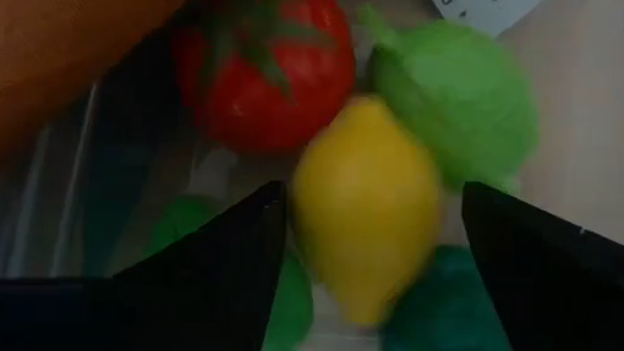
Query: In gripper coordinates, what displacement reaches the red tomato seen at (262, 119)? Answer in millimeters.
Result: The fingertips will meet the red tomato seen at (262, 119) after a gripper-frame move of 31 mm left, 22 mm up and 7 mm forward.
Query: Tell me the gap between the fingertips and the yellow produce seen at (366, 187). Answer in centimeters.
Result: The fingertips are 0.6 cm from the yellow produce seen at (366, 187).
